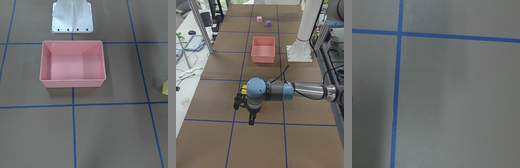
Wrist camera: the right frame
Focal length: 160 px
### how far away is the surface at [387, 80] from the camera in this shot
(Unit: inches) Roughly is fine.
14in

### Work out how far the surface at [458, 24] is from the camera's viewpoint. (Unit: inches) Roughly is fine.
16in

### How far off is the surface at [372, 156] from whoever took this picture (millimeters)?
350mm

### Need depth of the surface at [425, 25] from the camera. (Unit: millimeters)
385mm

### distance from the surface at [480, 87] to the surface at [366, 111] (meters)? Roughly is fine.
0.27m

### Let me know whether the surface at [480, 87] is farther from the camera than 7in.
yep

